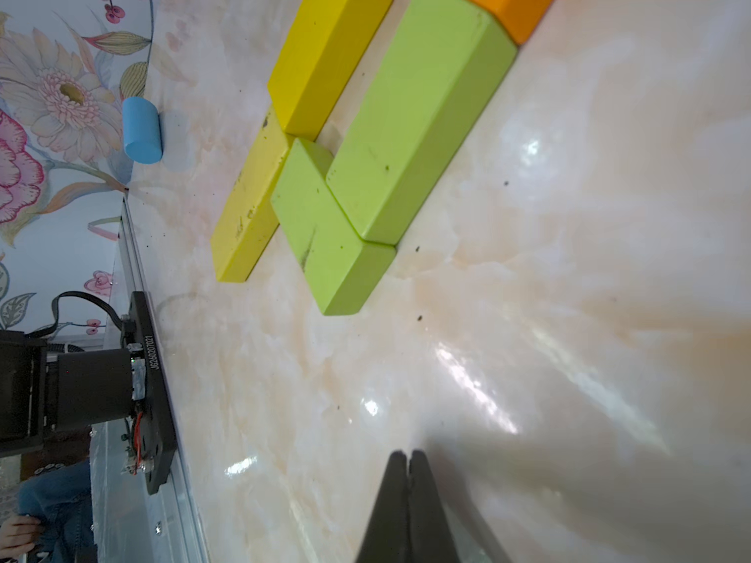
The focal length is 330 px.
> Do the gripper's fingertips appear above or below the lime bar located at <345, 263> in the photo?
Below.
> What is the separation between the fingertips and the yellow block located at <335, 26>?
13.9 cm.
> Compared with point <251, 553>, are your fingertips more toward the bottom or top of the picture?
Top.
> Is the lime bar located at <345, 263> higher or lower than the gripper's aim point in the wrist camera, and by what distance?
Up 4.7 cm.
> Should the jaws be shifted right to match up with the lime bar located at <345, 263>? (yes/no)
No.
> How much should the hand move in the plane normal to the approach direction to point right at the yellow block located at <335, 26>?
Left 2.8 cm / up 11.2 cm.
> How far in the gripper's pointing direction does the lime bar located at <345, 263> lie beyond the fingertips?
3.5 cm.
